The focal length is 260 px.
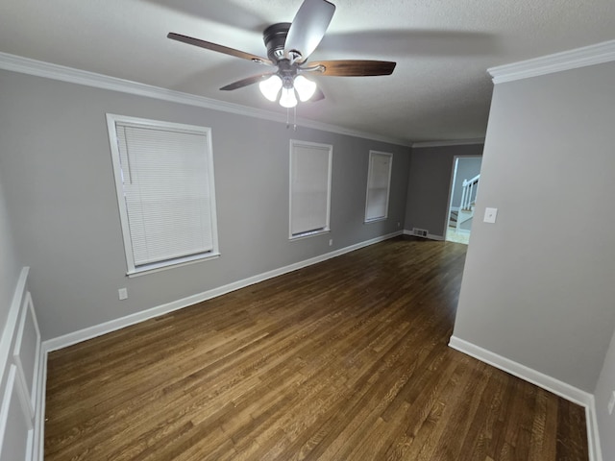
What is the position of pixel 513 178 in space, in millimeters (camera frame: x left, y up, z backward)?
(-1544, 392, -1914)

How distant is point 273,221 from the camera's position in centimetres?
370

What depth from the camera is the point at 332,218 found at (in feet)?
15.2

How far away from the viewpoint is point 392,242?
599 cm

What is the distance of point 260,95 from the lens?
2.60 meters

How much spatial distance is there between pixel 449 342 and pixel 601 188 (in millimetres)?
1642

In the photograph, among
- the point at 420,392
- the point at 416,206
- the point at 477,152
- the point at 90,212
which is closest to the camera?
the point at 420,392

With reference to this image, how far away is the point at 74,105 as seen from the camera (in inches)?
81.4

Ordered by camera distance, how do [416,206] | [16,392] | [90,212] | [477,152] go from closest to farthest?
1. [16,392]
2. [90,212]
3. [477,152]
4. [416,206]

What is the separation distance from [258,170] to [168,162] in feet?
3.55

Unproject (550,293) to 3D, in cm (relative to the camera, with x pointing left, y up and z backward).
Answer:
(-178, -46, -187)

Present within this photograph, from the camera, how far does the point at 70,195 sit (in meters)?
2.15

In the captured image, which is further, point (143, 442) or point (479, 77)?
point (479, 77)

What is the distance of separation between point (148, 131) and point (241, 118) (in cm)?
104

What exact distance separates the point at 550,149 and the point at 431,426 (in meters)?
2.02

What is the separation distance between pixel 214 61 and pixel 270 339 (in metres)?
2.37

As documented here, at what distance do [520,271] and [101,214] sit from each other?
355 centimetres

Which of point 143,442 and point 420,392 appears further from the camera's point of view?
point 420,392

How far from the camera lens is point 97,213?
229 cm

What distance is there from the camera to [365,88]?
2.31 m

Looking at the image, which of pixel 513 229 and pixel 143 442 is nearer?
pixel 143 442

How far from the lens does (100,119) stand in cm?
219

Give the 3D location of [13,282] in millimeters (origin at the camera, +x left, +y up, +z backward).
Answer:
(1874, -334, -1631)
